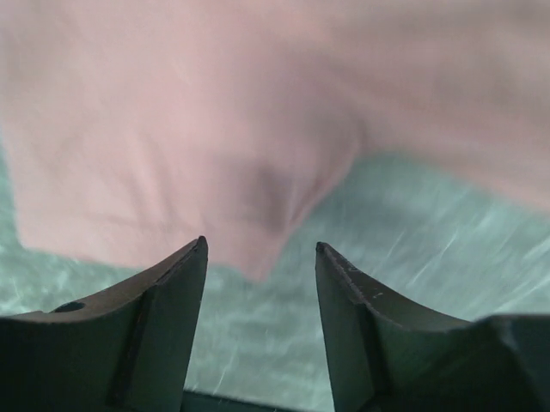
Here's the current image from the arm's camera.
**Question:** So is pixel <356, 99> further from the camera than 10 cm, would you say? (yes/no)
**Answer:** yes

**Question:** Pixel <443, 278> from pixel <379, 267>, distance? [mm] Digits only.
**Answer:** 46

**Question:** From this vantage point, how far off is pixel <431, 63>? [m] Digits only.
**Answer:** 0.167

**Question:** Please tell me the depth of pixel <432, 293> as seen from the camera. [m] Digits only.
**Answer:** 0.233

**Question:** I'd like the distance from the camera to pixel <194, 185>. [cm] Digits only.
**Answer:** 19.5

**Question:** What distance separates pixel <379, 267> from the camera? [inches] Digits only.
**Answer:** 8.8

